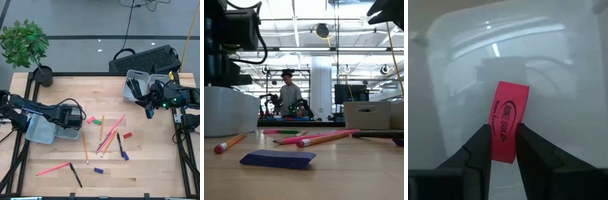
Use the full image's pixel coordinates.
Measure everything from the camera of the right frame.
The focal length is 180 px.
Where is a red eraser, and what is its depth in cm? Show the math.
Pixel: (506, 120)
Edge pixels: (497, 160), (513, 83)
Size in the image = √((513 − 497)² + (160 − 83)²) = 79 px
Actual size ≈ 4.7 cm
Distance = focal length × actual size / size in the image = 180 × 4.7 / 79 = 10.7 cm
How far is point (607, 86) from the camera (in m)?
0.128
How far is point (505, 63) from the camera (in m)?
0.131
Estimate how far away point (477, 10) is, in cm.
12.9
